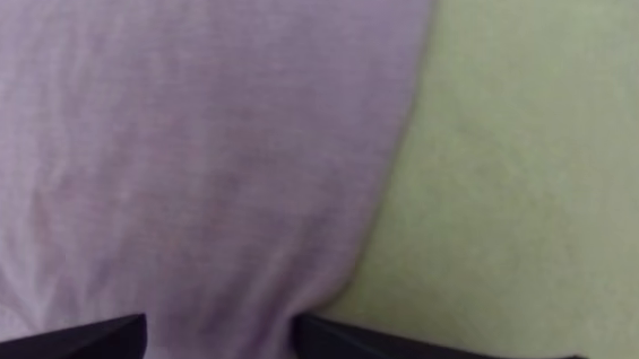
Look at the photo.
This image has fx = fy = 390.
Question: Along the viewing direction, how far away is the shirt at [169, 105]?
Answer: 4.8 inches

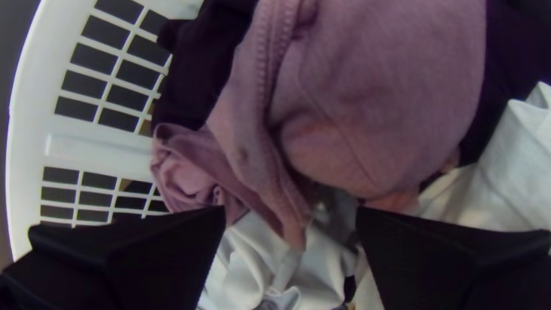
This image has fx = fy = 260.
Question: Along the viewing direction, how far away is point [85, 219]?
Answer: 8.0 inches

